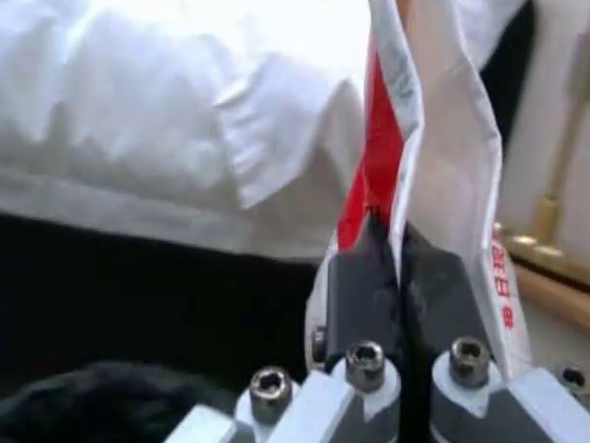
Question: Tell me the distance between the spot at (247, 361) and the spot at (520, 101). (Unit: inches) A rough figure will do.
Answer: 28in

Question: How much depth separates the spot at (43, 424) from the spot at (247, 361) in inches? A rough figure will do.
Answer: 21in

Question: Not the pixel distance, the real one: how far is the spot at (43, 424) from the spot at (99, 47) in inches? A rough figure will do.
Answer: 16in

